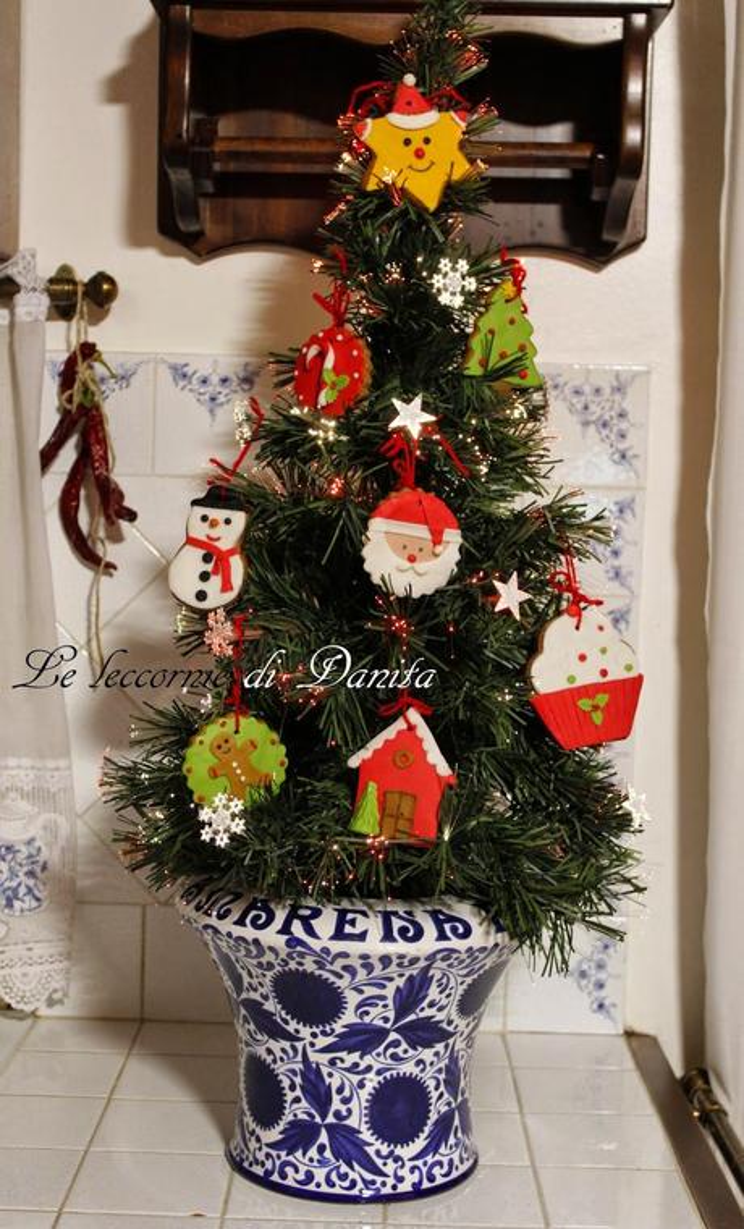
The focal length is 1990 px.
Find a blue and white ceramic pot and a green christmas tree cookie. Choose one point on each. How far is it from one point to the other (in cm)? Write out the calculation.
Blue and white ceramic pot: pixel (351, 1037), depth ≈ 123.9 cm
Green christmas tree cookie: pixel (503, 338), depth ≈ 126.0 cm
Gap in the image plane ≈ 44.9 cm
Depth gap = 126.0 − 123.9 = 2.1 cm
Total distance = √(gap in the image plane² + depth gap²) = √(44.9² + 2.1²) = 44.9 cm
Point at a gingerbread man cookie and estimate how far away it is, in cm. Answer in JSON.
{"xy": [233, 759], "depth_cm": 125.2}
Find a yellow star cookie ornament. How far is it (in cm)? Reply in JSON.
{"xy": [414, 147], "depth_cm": 124.6}
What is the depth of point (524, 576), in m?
1.300
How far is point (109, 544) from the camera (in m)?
1.577
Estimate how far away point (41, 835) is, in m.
1.546
